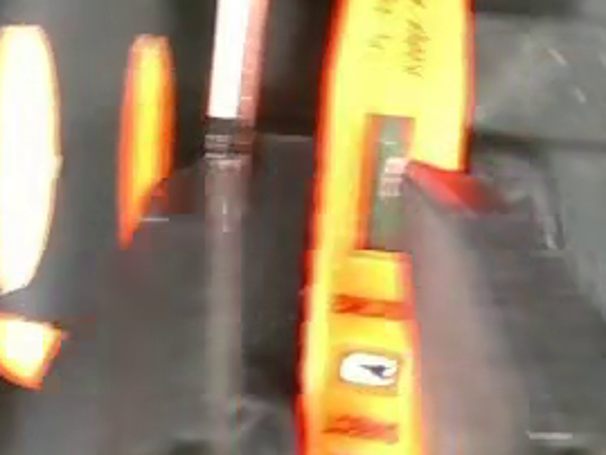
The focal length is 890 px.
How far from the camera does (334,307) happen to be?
0.367 feet

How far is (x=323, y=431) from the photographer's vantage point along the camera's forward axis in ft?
0.376

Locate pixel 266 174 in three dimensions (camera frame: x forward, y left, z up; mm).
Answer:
(120, 5, 7)

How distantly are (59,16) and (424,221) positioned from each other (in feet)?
0.159

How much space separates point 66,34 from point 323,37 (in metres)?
0.037

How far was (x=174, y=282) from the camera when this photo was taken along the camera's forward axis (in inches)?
3.35

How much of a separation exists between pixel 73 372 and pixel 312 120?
0.060 meters

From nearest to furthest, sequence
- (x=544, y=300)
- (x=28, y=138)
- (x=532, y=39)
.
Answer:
(x=544, y=300)
(x=28, y=138)
(x=532, y=39)

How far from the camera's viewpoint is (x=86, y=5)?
0.332 feet

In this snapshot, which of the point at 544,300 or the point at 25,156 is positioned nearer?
the point at 544,300

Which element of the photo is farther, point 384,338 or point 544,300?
point 384,338

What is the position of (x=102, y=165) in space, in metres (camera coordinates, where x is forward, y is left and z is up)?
(0.104, 0.024, 0.007)

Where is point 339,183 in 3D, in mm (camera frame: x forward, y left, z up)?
(110, -4, 6)

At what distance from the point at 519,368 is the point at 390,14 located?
0.171ft

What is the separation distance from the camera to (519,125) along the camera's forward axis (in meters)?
0.131

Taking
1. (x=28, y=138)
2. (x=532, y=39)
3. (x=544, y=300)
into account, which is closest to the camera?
(x=544, y=300)

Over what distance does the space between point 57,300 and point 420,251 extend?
0.142ft

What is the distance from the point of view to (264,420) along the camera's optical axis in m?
0.115

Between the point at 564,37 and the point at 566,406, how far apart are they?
0.076 meters

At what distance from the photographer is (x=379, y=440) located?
115 mm

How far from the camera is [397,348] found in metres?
0.112

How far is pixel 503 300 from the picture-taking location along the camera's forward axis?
79 millimetres
